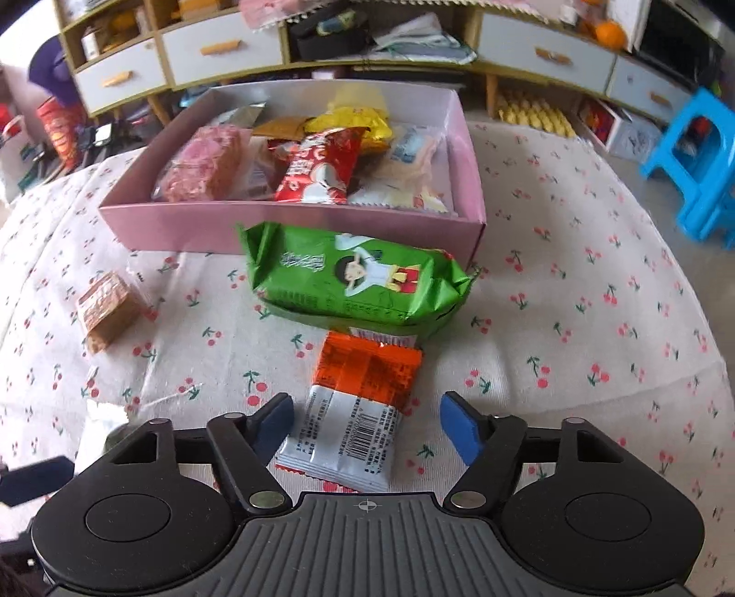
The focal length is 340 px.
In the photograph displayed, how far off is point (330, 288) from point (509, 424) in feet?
0.286

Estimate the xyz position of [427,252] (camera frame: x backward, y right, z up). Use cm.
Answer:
(-14.2, 2.5, 2.7)

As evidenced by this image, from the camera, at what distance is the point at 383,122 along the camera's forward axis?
0.752 feet

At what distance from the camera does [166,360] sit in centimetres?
16.4

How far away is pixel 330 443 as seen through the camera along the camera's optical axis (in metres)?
0.136

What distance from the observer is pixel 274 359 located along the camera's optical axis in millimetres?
168

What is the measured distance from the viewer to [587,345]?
6.78 inches

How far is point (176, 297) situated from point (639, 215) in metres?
0.369

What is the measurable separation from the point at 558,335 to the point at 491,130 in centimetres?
23.3

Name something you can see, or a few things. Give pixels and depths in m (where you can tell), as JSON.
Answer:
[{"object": "green snack bag", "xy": [354, 280], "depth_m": 0.140}, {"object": "blue stool", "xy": [694, 170]}, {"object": "orange-and-white packet", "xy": [359, 404], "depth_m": 0.144}]

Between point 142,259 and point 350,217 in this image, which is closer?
point 350,217

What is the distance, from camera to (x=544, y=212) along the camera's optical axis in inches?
9.11

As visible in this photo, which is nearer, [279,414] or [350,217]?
[279,414]

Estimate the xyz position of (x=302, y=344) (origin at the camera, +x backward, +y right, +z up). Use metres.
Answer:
(-0.173, -0.034, -0.014)

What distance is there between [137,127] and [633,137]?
1.736 m

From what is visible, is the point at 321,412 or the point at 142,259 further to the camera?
the point at 142,259

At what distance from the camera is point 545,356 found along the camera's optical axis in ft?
0.556

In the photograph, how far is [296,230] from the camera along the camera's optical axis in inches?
5.81
